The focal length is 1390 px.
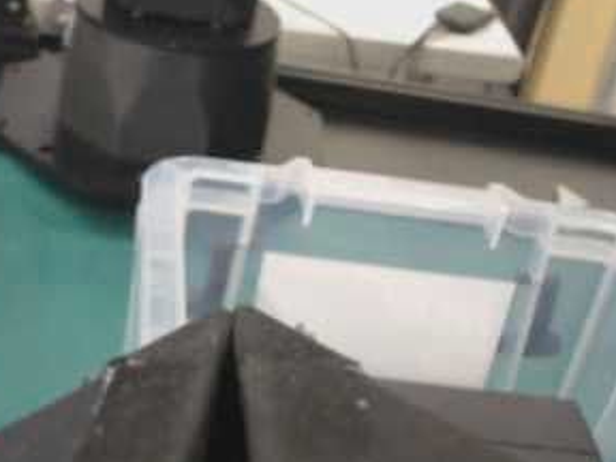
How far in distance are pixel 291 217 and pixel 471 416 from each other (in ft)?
0.322

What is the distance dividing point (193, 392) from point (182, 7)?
691 mm

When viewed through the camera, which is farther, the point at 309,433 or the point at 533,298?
the point at 533,298

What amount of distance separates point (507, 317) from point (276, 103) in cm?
40.2

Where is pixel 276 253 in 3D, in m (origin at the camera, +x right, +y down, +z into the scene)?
(-0.012, 0.008, 0.523)

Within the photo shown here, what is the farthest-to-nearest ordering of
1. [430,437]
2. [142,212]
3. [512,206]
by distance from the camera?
[512,206] > [142,212] > [430,437]

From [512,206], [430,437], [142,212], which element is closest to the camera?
[430,437]

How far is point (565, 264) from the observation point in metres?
0.525

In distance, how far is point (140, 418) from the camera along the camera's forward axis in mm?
113

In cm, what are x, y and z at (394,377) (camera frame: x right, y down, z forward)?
(3.4, 5.8, 55.1)

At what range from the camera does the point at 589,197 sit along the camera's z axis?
0.923 meters

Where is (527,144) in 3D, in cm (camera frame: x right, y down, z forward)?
(15.2, -6.0, 98.3)

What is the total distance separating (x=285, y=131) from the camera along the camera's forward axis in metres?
0.882

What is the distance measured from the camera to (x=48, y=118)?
83.7 centimetres

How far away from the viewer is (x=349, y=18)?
1259 mm

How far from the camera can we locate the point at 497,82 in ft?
4.132

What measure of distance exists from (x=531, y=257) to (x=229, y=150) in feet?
1.076

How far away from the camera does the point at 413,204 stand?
0.513 meters

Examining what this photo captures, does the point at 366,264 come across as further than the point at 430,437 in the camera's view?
Yes

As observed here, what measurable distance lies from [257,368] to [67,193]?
0.670m

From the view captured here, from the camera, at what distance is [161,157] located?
80.2 cm

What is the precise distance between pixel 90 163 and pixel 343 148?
0.642ft
